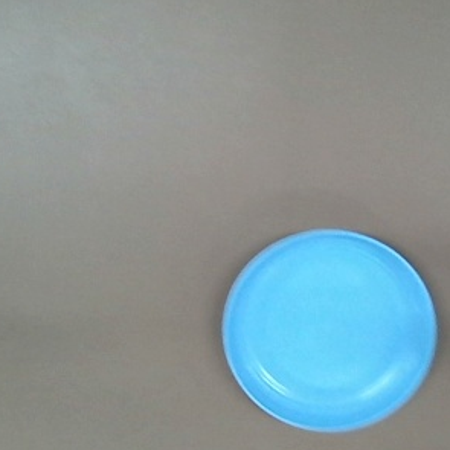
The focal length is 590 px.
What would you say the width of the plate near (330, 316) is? 19.9 cm
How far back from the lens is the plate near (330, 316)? 56.2 cm
